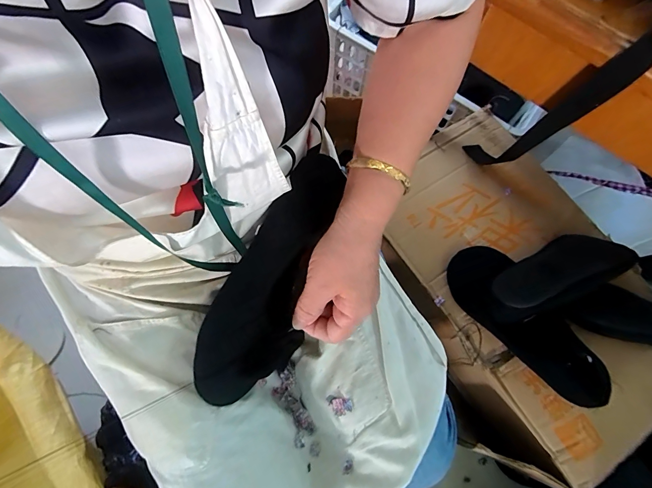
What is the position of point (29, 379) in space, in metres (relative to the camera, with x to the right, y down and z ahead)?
(-0.435, 0.199, 0.516)

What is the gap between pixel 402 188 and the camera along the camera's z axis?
0.29m

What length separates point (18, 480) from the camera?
556 mm

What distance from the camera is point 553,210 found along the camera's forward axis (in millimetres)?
585

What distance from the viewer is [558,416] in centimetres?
49.9

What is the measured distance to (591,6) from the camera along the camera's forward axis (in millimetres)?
348

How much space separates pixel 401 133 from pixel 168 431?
335 millimetres

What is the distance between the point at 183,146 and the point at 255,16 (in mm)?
87

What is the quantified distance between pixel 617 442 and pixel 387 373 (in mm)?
390

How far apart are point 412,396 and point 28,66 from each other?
36.8cm

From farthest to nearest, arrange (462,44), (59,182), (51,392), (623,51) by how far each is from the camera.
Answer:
(51,392)
(623,51)
(462,44)
(59,182)

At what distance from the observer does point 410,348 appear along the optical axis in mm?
360

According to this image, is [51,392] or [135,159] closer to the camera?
[135,159]

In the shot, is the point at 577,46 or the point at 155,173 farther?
the point at 577,46

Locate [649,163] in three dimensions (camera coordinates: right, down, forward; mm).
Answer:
(379, -95, 411)

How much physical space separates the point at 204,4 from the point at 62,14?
0.06 meters

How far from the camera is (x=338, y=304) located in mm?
298

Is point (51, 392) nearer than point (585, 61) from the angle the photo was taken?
No

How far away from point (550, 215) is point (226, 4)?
59.3 cm

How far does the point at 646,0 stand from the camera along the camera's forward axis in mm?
333

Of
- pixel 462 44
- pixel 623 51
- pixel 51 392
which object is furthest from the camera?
pixel 51 392

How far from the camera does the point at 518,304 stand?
44.3 cm

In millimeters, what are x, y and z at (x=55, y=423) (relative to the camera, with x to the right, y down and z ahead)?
(-378, 251, 490)
